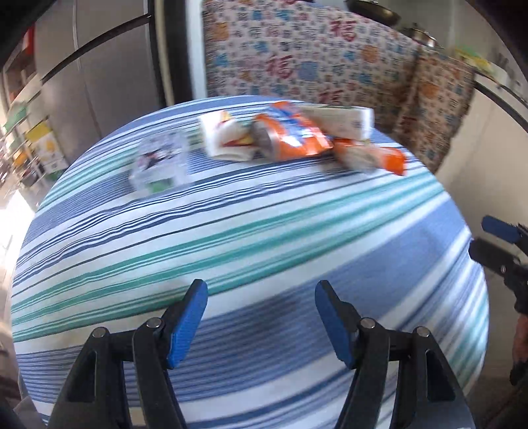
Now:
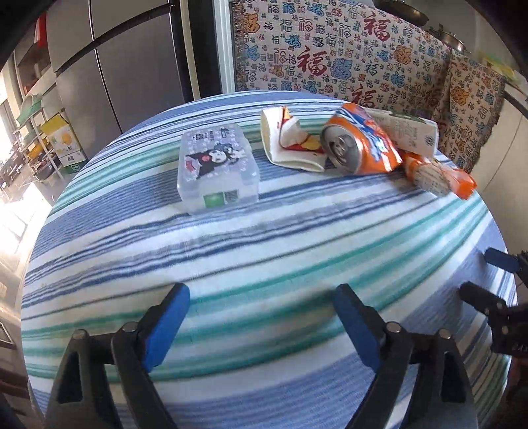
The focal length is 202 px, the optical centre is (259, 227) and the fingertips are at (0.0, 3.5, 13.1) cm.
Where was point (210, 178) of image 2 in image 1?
[152, 170]
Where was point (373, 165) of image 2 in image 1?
[290, 151]
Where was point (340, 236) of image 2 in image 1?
[254, 210]
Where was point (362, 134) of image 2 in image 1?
[280, 125]
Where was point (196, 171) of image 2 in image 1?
[144, 166]
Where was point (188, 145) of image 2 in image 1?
[143, 147]
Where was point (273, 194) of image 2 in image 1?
[205, 181]
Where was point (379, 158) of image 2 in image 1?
[299, 144]
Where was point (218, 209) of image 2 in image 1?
[162, 195]
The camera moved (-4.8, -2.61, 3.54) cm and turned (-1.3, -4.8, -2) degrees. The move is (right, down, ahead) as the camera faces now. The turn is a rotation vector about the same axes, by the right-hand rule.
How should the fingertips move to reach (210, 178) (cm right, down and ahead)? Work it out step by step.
Same point in image 1: (152, 170)
Lens distortion: too large to triangulate
Estimated depth ≈ 13.2 cm
Right of the camera ≈ -3.4 cm
Down from the camera ≈ -3.3 cm
Offset = (right, down, depth) - fingertips = (-3.4, -3.3, 13.2) - (0.0, 3.5, 13.1) = (-3.4, -6.8, 0.1) cm
Between the fingers? no
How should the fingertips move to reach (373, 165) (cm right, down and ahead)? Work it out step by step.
Same point in image 1: (290, 151)
Lens distortion: too large to triangulate
Estimated depth ≈ 15.3 cm
Right of the camera ≈ 10.0 cm
Down from the camera ≈ -5.5 cm
Offset = (right, down, depth) - fingertips = (10.0, -5.5, 15.3) - (0.0, 3.5, 13.1) = (10.0, -9.0, 2.2) cm
Between the fingers? no
